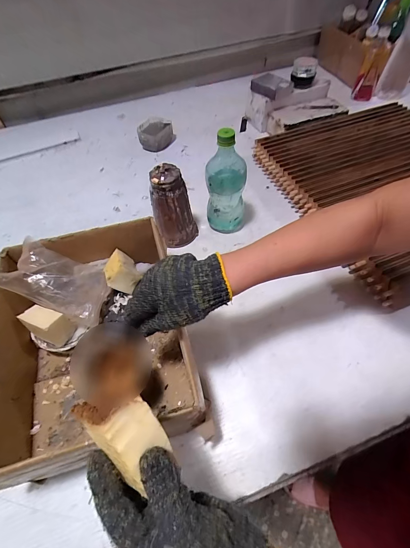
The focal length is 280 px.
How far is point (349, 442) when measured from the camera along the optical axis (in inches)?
15.02

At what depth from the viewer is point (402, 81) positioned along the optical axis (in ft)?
2.968

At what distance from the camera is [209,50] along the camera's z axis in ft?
3.352

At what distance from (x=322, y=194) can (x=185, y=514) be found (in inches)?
22.95

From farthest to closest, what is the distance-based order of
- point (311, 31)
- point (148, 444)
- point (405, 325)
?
point (311, 31) > point (405, 325) > point (148, 444)

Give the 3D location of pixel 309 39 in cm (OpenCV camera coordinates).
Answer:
(42.3, -94.8, 112.4)

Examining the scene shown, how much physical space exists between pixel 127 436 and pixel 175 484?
0.051 meters

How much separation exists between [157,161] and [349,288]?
0.599 metres

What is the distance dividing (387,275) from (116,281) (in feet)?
1.488

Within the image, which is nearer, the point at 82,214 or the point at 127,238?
the point at 127,238

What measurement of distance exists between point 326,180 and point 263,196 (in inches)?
5.56

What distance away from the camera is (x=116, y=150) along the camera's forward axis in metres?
0.842

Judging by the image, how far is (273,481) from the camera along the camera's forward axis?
0.360 meters

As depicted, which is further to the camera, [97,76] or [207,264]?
[97,76]

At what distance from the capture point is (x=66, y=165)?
79.9 centimetres

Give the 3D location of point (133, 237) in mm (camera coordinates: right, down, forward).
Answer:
(-129, -65, 499)

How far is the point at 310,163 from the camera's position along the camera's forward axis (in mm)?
656

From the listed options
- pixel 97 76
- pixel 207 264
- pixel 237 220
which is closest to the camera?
pixel 207 264

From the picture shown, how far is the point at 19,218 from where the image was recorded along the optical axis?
66.8 centimetres

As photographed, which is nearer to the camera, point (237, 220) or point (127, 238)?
point (127, 238)

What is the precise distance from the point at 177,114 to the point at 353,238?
930 mm

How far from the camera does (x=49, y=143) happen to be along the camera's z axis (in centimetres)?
87.0

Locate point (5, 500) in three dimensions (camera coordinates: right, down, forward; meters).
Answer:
(-0.260, 0.295, 0.362)
